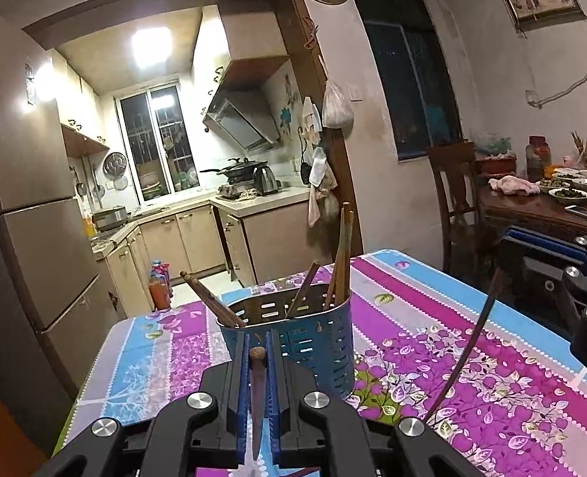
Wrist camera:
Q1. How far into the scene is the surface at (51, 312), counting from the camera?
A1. 0.70 meters

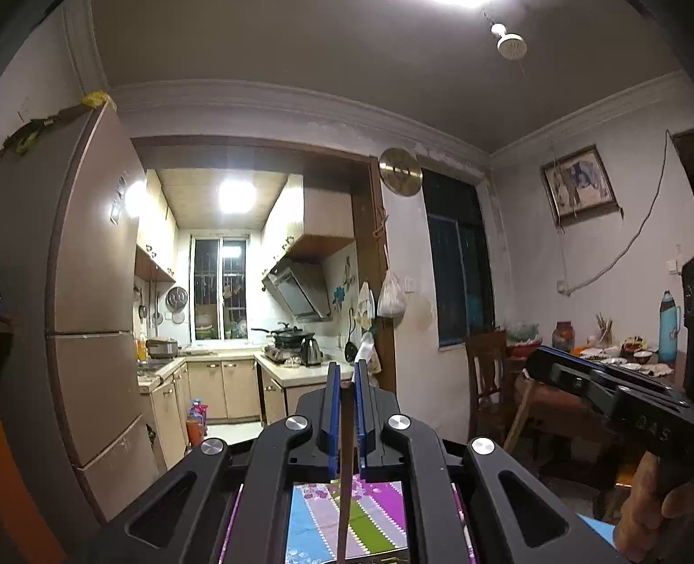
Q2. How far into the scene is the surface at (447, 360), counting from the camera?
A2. 1.70 meters

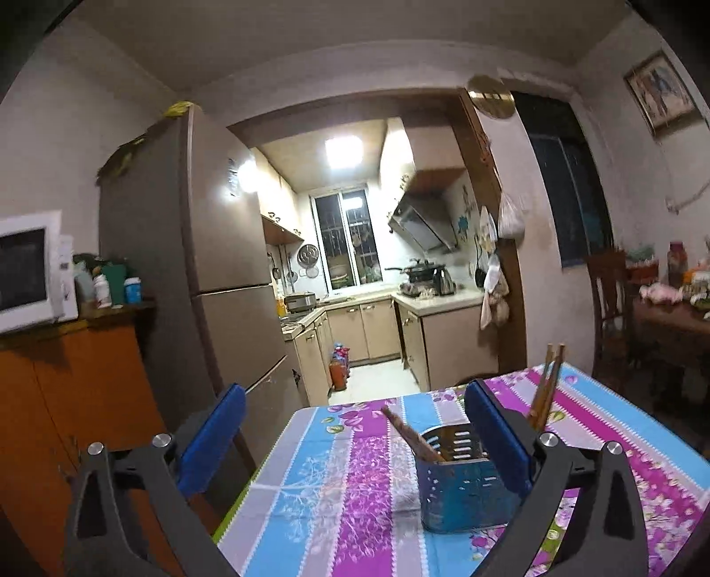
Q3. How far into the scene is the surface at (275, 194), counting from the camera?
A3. 2.43 meters

